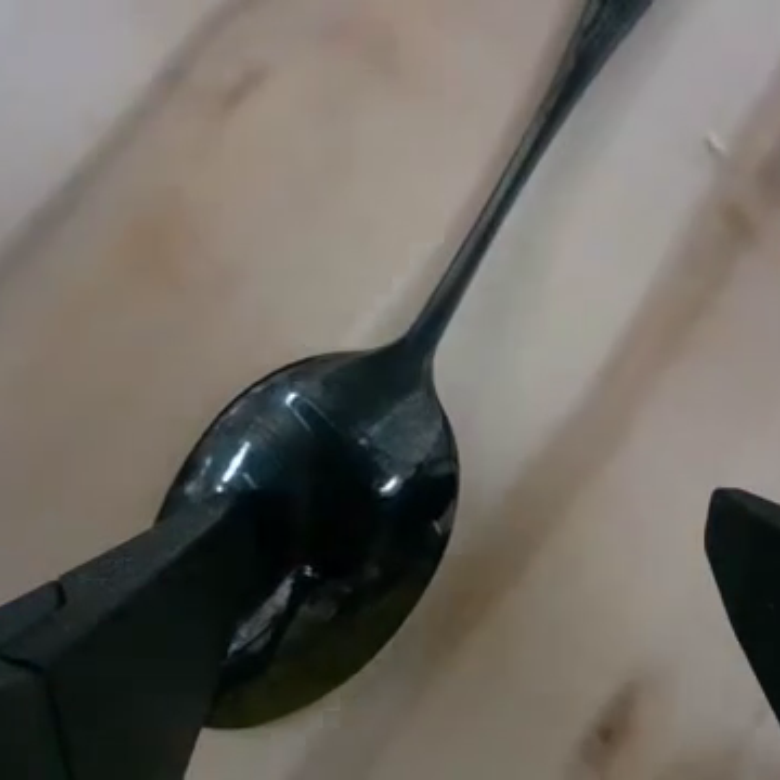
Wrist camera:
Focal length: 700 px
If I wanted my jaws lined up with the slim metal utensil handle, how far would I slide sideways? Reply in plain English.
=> To line the gripper up with the slim metal utensil handle, it needs to move 0.025 meters to the right.
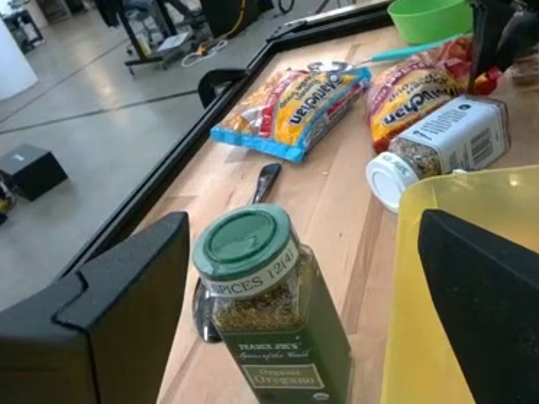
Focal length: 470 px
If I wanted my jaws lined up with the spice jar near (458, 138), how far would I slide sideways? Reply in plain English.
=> To line the gripper up with the spice jar near (458, 138), it needs to move 0.124 meters to the right.
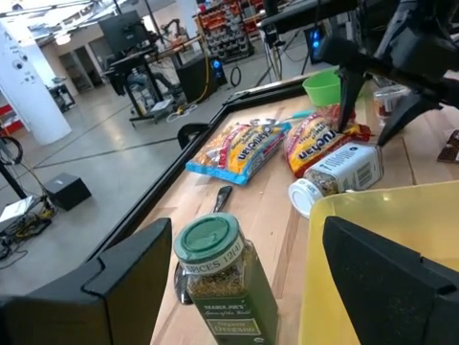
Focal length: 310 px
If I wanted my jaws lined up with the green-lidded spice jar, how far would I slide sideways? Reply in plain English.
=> To line the gripper up with the green-lidded spice jar, it needs to move 0.004 meters to the left.
